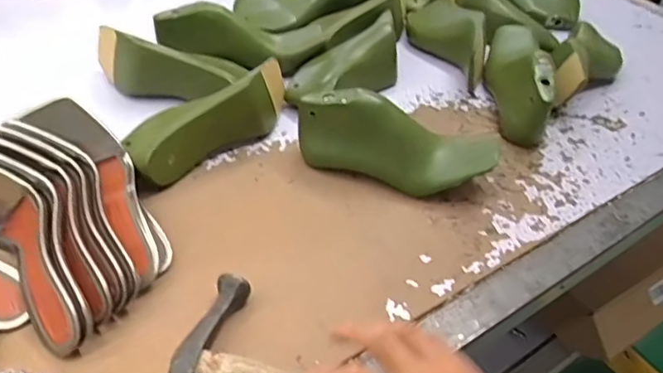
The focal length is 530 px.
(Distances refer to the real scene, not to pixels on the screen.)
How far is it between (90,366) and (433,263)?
1.002 feet

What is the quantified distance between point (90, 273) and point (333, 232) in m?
0.223

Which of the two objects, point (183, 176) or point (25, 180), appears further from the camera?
point (183, 176)

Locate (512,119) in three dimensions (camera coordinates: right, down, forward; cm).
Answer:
(22.9, -8.4, 66.3)

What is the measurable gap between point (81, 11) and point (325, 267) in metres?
0.685

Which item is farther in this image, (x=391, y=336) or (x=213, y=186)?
(x=213, y=186)

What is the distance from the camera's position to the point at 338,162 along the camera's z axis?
0.588 meters

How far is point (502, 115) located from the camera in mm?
691

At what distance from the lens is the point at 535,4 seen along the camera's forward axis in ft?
3.170

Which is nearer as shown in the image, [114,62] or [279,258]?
[279,258]

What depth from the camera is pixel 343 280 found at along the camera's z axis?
0.498m

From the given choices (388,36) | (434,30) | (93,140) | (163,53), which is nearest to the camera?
(93,140)

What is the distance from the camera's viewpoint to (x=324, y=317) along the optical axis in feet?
1.514

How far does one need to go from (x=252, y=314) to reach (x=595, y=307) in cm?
73.6

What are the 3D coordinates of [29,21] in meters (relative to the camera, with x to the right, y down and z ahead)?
(-0.474, -0.258, 0.850)

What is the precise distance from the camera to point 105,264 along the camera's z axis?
0.441 metres

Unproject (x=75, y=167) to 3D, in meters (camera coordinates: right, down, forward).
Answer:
(-0.235, -0.017, 0.497)

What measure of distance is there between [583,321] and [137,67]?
768 mm

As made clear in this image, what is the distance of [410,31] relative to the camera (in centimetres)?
86.2

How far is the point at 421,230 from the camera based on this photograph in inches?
21.12

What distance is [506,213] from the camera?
1.860 feet

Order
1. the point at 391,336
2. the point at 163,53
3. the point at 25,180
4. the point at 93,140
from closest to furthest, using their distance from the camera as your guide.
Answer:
the point at 391,336, the point at 25,180, the point at 93,140, the point at 163,53

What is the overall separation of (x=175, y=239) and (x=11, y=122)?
0.189 m
